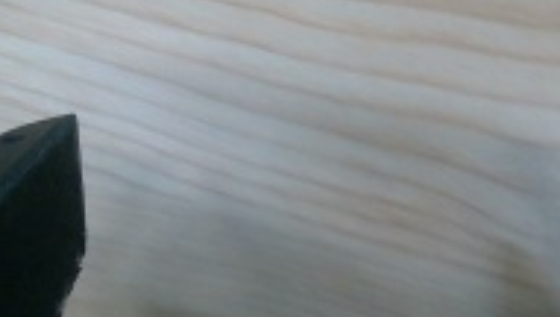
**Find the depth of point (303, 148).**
12.7 cm

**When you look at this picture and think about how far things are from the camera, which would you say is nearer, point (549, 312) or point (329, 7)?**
point (549, 312)

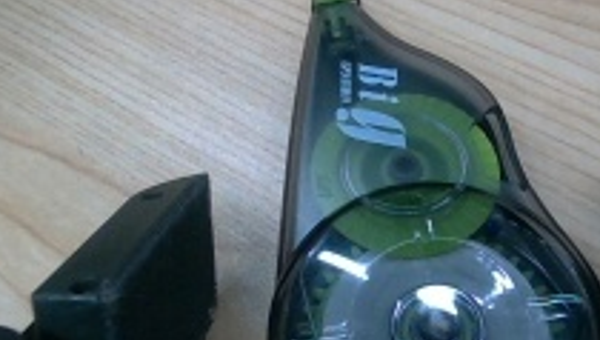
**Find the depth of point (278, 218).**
11.3 cm

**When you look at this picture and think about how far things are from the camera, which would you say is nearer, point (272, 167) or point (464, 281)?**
point (464, 281)

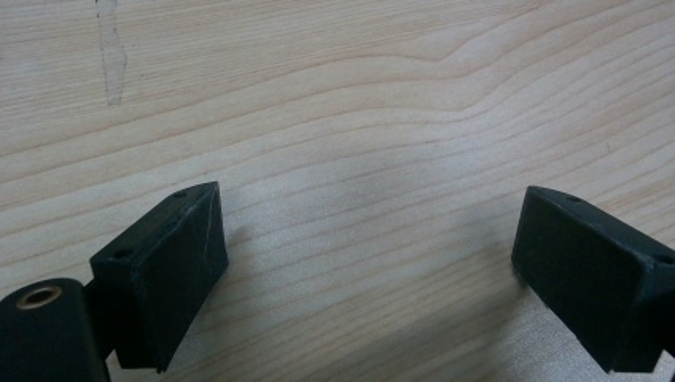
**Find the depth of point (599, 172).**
11.3 cm

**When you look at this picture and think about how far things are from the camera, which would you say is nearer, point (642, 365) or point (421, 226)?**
point (642, 365)

